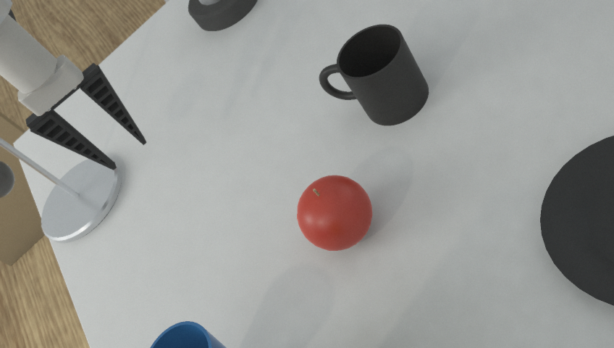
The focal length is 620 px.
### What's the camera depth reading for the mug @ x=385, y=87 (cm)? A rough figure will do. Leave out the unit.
65

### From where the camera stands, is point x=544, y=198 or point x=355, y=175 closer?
point x=544, y=198

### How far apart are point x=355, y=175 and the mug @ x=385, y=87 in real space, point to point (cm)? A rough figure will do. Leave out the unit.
10

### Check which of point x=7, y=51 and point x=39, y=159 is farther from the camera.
point x=39, y=159

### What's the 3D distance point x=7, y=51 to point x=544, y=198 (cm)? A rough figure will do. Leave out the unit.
50

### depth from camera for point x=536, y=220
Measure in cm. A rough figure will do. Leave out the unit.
55

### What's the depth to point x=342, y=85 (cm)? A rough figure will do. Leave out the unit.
77

